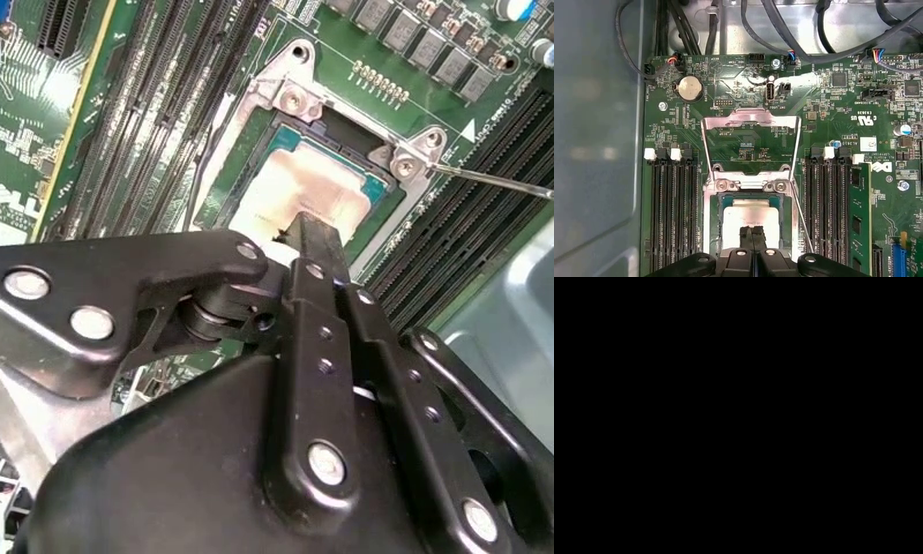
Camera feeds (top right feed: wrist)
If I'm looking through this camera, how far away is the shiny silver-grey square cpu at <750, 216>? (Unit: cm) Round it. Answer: approx. 18cm
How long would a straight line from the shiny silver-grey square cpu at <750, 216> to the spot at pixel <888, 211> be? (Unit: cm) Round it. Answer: approx. 11cm
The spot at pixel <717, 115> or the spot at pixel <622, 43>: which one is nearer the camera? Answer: the spot at pixel <622, 43>
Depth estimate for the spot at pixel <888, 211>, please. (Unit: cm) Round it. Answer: approx. 18cm
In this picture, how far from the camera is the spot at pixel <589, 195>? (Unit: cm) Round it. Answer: approx. 13cm
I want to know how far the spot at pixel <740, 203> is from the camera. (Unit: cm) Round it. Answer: approx. 18cm
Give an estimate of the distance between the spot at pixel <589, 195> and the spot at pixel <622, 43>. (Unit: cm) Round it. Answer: approx. 10cm
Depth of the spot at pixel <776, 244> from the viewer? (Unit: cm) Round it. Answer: approx. 17cm
